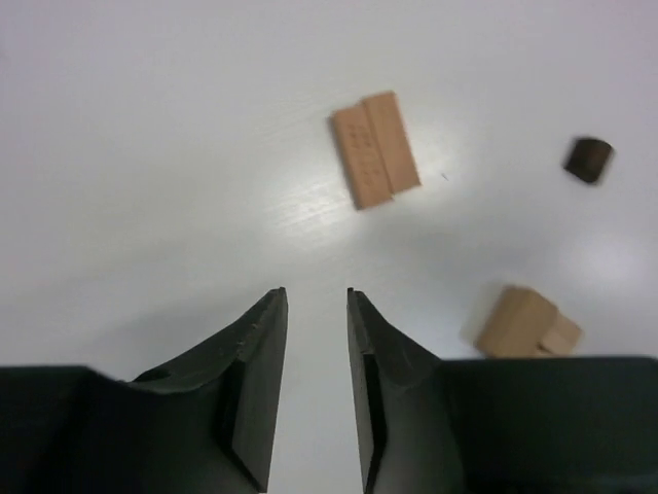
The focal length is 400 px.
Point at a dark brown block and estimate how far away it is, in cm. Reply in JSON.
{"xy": [590, 156], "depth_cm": 33.2}
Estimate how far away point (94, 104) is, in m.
0.27
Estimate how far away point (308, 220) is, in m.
0.30
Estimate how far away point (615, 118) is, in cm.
35.0
